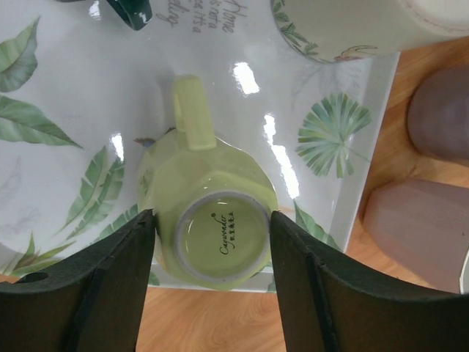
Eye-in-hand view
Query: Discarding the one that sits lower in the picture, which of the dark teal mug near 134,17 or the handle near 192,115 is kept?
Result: the dark teal mug
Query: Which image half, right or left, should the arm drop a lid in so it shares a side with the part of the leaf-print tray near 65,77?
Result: left
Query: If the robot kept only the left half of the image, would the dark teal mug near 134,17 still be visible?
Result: yes
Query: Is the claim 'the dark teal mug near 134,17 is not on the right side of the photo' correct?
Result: yes
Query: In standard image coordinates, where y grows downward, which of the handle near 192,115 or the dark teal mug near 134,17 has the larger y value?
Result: the handle
